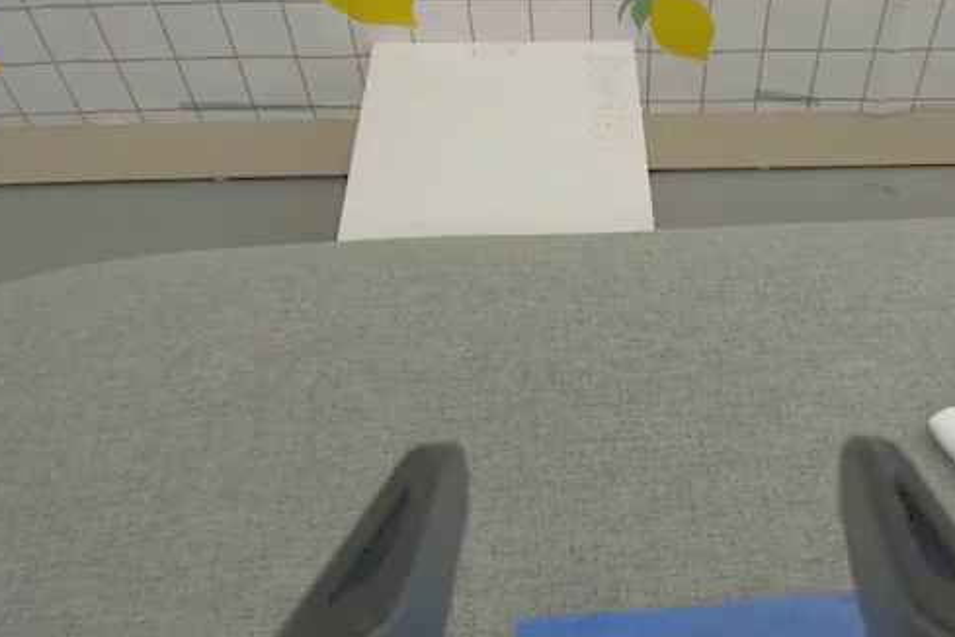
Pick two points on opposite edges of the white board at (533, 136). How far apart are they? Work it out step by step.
Real span ≈ 21.6 cm
Endpoints: (355, 142), (640, 133)
Span in the image = sqrt((640 - 355)^2 + (142 - 133)^2) = 285 px
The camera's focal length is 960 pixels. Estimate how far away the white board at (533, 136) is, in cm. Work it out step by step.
Distance from the camera = focal length * real span / span in the image = 960 * 21.6 / 285 = 72.8 cm
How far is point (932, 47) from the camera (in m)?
0.836
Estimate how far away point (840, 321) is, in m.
0.328
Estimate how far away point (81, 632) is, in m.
0.257
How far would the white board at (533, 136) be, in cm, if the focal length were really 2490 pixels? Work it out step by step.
Distance from the camera = focal length * real span / span in the image = 2490 * 21.6 / 285 = 188.7 cm
